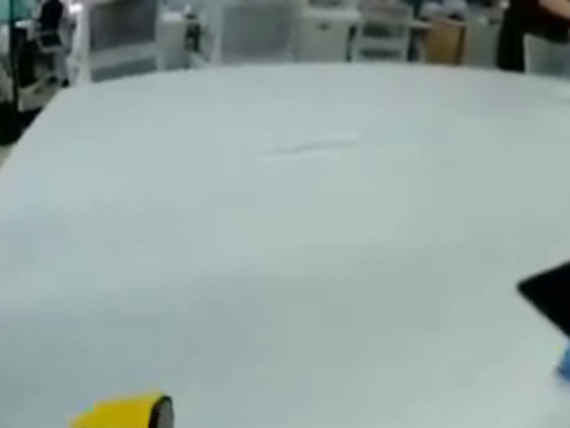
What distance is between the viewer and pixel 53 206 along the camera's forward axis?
0.490 metres

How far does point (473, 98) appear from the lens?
94.6cm

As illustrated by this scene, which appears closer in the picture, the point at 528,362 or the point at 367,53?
the point at 528,362

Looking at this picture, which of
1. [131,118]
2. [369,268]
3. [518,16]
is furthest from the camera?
[518,16]

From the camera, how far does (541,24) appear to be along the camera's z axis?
141.8 centimetres

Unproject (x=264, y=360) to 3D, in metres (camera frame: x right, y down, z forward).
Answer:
(-0.019, 0.106, 0.291)

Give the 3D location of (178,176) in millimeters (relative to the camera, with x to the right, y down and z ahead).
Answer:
(-145, -49, 546)

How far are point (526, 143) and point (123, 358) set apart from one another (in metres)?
0.745

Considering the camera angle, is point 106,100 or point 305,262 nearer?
point 305,262

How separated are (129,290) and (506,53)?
74.70 inches

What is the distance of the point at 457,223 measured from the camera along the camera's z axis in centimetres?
43.8

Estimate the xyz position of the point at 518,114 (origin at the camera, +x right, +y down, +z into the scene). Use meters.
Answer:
(0.544, -0.244, 0.853)

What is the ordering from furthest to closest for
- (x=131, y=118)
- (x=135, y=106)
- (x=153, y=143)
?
1. (x=135, y=106)
2. (x=131, y=118)
3. (x=153, y=143)

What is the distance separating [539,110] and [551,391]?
92.7cm

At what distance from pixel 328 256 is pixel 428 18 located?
448.7cm

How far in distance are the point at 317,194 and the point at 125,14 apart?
2.004 m

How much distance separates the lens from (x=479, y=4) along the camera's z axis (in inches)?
173.30

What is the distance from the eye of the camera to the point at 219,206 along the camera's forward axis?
481 mm

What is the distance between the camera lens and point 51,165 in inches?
23.71

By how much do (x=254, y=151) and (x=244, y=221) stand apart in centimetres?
19.3

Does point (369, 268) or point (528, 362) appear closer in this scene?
point (528, 362)

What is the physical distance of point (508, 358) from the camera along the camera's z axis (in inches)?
10.66

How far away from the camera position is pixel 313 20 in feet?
9.400
